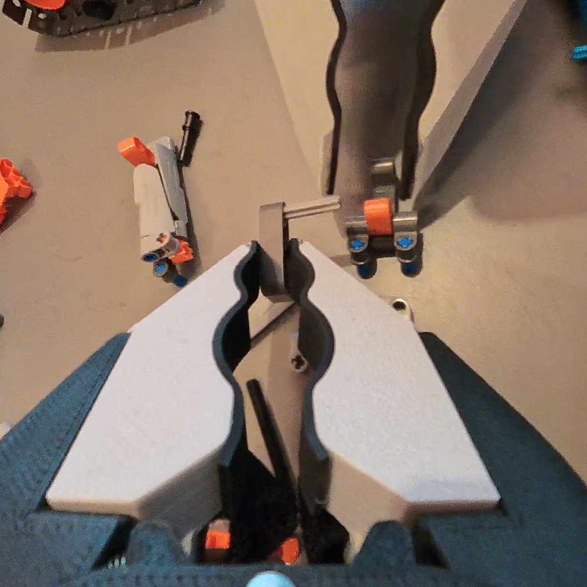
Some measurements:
Q1. Which is at a greater distance from the camera, the grey axle beam @ x=272, y=220 or pixel x=58, y=362?
A1. Pixel x=58, y=362

Q2. How far into the scene is pixel x=330, y=562, counting from the camera?
A2. Roughly 0.150 m

Q3. Tell me the distance between the camera and pixel x=447, y=287.
A3. Roughly 0.158 m

Q4. What's the depth to the orange-collared connector @ x=379, y=220?
A4. Roughly 0.147 m

Q5. Which object has the greater depth, pixel x=294, y=397 or pixel x=19, y=397?
A5. Pixel x=19, y=397

